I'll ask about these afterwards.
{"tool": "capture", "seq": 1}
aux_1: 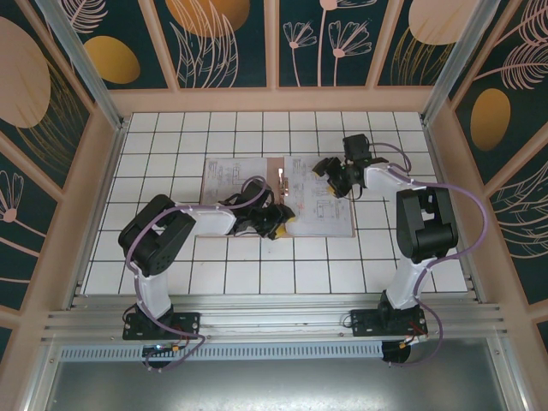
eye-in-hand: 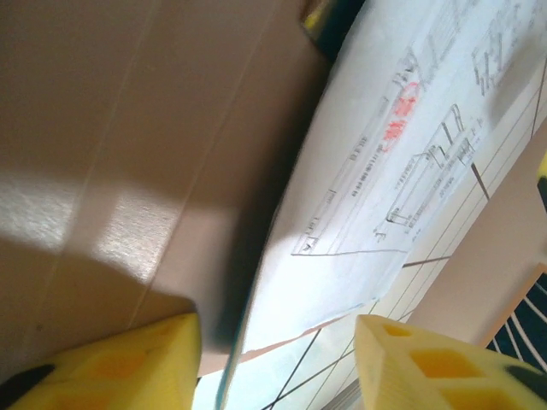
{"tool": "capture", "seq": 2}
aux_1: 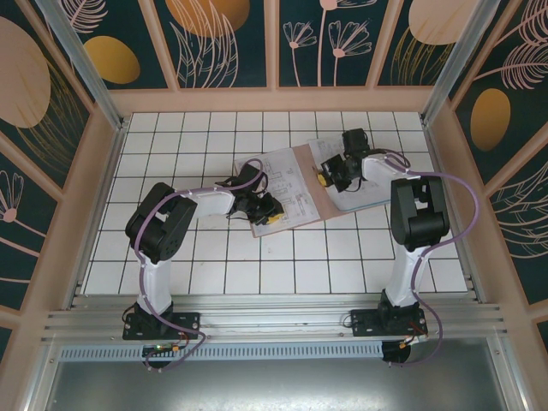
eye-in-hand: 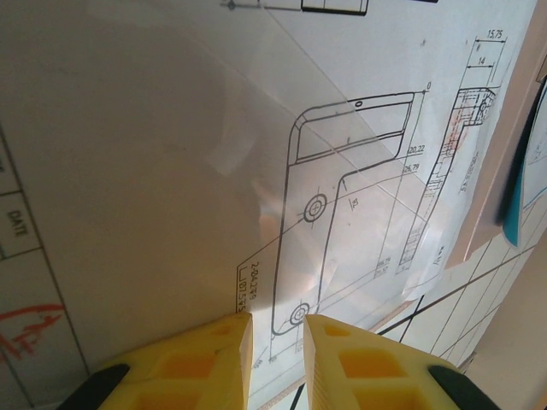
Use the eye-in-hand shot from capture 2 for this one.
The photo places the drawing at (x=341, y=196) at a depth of 9.5 cm.
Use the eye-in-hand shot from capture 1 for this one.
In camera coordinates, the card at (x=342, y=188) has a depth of 11.4 cm.
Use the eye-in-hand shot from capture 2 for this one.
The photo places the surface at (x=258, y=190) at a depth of 7.4 cm.
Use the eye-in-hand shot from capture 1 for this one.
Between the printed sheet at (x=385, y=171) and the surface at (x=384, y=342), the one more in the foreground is the surface at (x=384, y=342).
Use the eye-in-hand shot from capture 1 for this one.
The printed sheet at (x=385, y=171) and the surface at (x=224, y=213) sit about 7.9 cm from each other.
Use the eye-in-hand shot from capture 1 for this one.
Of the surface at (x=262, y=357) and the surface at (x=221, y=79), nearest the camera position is the surface at (x=221, y=79).
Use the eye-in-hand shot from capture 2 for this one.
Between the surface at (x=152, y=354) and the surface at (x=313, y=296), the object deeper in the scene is the surface at (x=313, y=296).
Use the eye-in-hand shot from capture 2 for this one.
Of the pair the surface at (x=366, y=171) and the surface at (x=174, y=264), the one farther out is the surface at (x=366, y=171).
